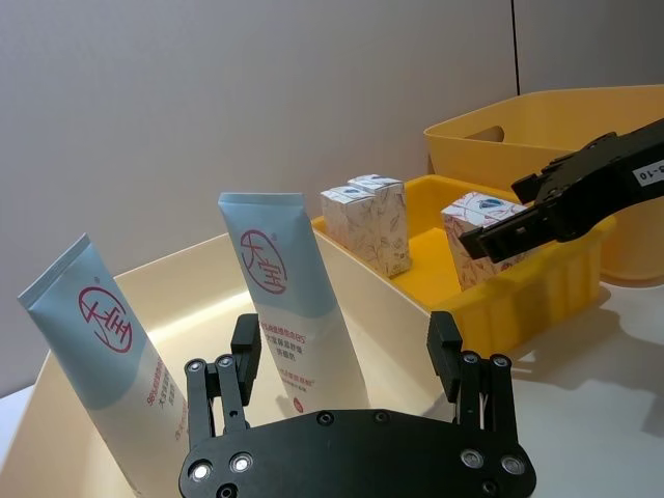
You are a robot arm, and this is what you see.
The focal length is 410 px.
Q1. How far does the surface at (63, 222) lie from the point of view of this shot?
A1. Roughly 15.9 in from the viewpoint.

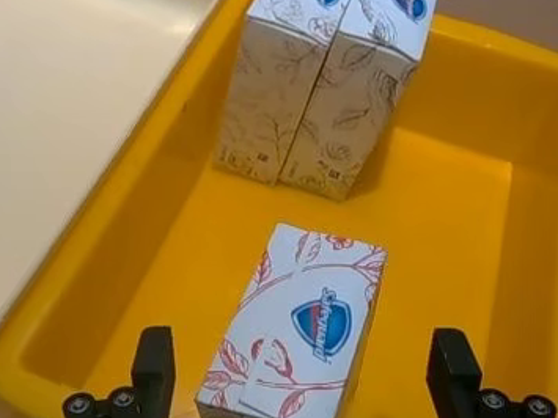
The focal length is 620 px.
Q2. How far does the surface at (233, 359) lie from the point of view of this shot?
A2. Roughly 6.3 in from the viewpoint.

